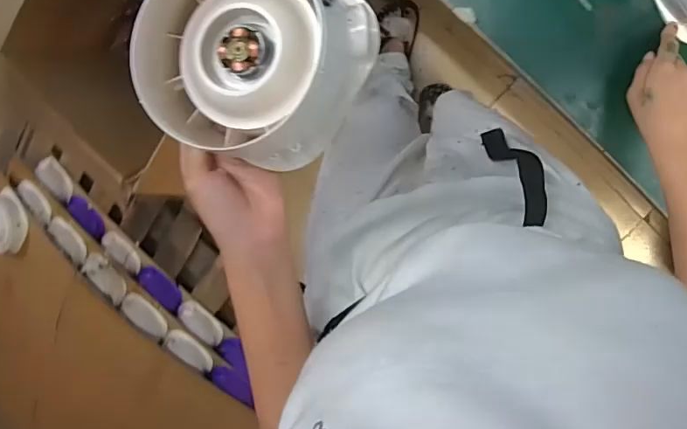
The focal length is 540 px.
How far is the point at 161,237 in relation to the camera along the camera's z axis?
1.360 metres

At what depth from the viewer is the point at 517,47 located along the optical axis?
0.496 meters

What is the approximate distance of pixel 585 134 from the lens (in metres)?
0.504

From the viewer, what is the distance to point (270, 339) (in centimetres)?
37.9

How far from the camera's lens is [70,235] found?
1227mm

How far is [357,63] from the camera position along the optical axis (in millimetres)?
336

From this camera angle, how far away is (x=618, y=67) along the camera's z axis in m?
0.487

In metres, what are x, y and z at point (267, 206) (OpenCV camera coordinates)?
(-0.053, -0.005, 0.372)

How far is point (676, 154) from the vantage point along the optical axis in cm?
38.7

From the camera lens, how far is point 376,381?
8.25 inches

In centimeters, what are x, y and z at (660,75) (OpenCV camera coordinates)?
(28.1, -12.9, 41.4)
